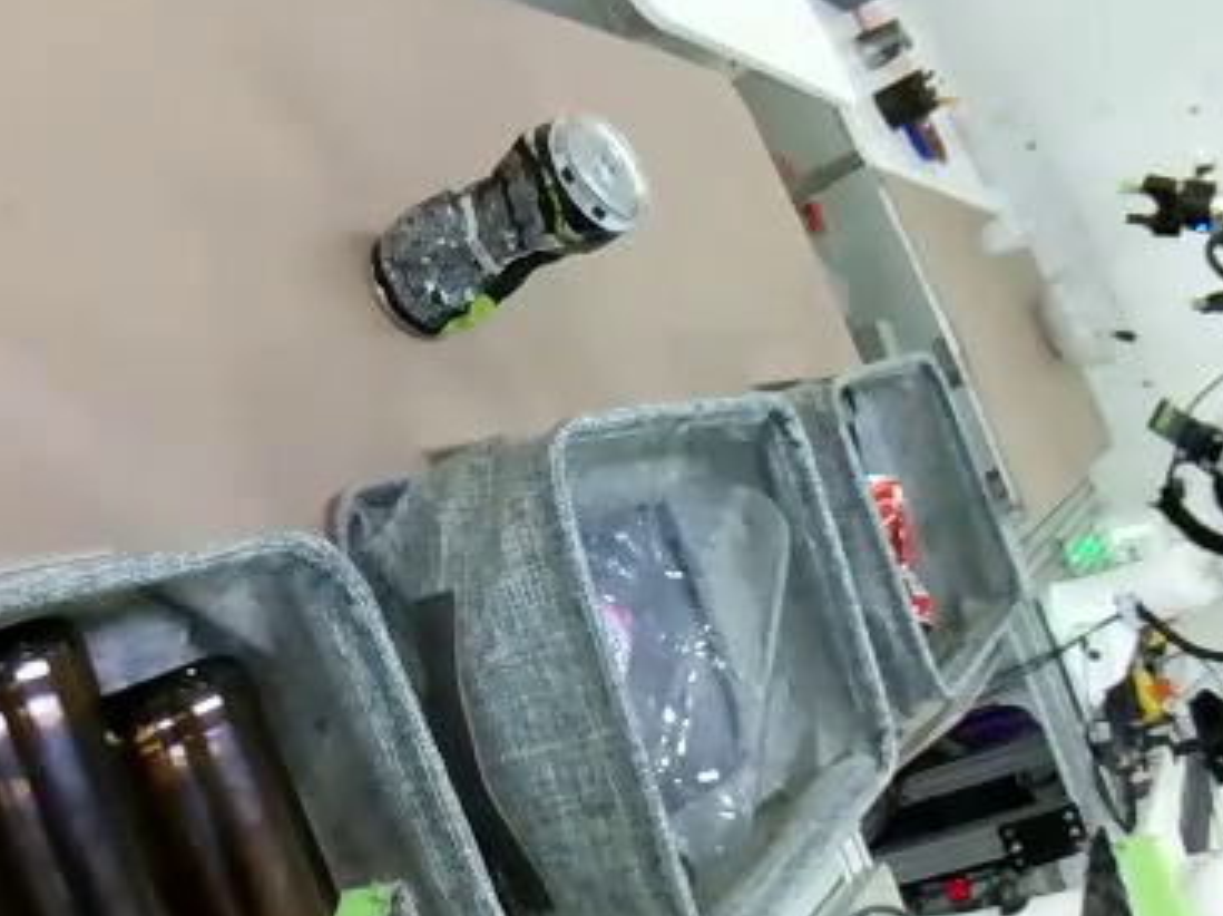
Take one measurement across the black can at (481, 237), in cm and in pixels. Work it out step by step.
True size ≈ 13.5 cm
Edge pixels: (379, 297), (630, 150)
Size in the image = √((630 − 379)² + (297 − 150)²) = 291 px
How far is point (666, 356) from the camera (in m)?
0.772
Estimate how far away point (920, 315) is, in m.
1.710
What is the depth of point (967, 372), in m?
1.717
